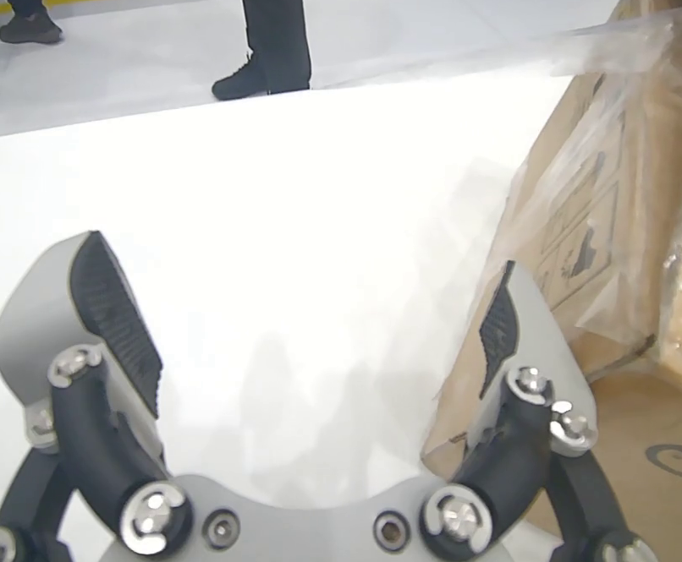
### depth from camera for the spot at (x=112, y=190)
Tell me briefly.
Roughly 284 millimeters from the viewpoint.

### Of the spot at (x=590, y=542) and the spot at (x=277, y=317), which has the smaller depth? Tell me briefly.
It's the spot at (x=590, y=542).

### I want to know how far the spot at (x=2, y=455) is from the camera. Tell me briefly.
Approximately 196 millimeters.

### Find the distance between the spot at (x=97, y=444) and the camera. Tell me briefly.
About 67 millimeters from the camera.

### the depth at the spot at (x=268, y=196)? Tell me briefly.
I'd estimate 294 millimeters.

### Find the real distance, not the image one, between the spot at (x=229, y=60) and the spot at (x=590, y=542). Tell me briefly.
I get 1669 millimeters.

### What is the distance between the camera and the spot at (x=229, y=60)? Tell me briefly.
It's 1419 millimeters away.

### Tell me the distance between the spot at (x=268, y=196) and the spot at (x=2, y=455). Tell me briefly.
221 millimeters

